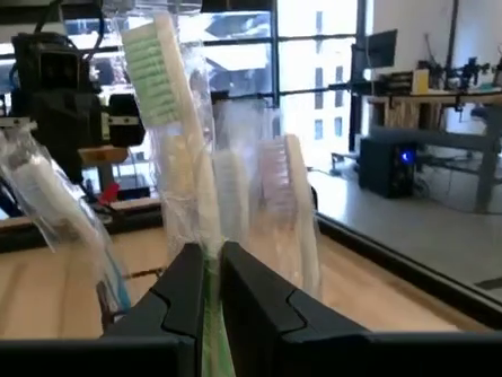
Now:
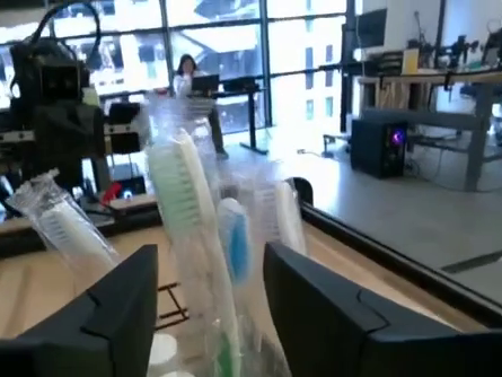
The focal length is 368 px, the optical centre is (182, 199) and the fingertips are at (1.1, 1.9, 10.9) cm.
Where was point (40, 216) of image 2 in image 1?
[14, 169]
